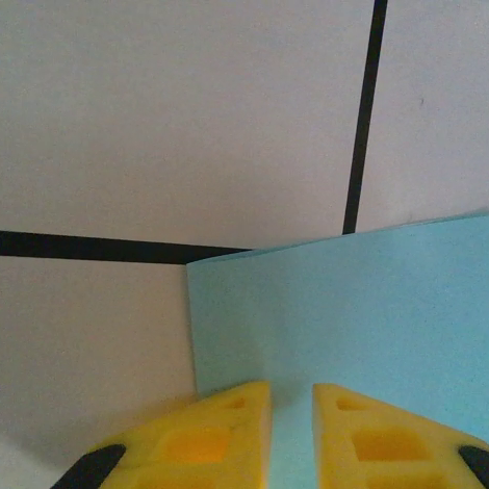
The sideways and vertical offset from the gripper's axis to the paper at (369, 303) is 2.1 centimeters to the right and 1.3 centimeters up.
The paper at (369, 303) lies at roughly 10.7 centimeters from the camera.
